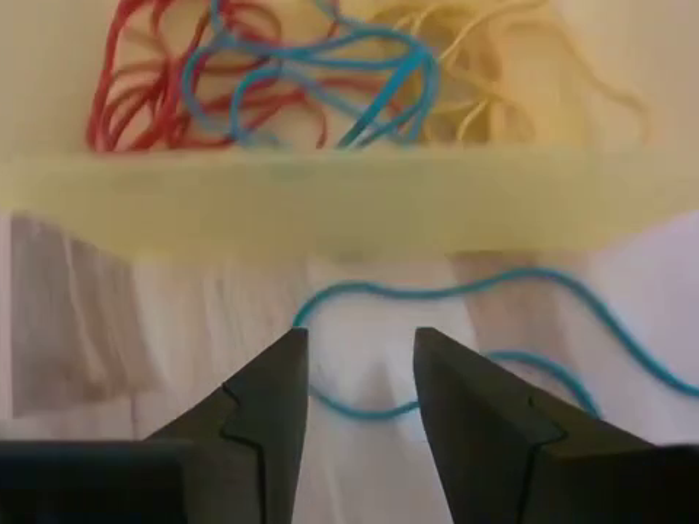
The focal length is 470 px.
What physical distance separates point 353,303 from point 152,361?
0.060m

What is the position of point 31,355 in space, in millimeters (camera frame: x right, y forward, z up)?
(-90, 127, -27)

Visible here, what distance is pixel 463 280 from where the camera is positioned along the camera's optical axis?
14.7 centimetres

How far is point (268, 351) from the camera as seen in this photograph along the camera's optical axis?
0.296 ft

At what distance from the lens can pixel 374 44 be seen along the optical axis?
172 millimetres

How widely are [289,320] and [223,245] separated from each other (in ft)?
0.096

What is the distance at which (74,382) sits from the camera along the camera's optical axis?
126 mm

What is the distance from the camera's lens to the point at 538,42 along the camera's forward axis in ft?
0.591

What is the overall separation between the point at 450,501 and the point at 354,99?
0.416 ft

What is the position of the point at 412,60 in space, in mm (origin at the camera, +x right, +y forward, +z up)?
(22, 166, 70)

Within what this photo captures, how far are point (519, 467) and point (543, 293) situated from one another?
0.305 feet

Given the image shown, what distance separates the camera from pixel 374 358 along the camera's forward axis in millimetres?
136

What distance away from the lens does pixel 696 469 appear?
39mm

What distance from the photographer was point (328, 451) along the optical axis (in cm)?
12.6

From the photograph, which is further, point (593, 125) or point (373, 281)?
point (593, 125)

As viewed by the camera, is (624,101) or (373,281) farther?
(624,101)
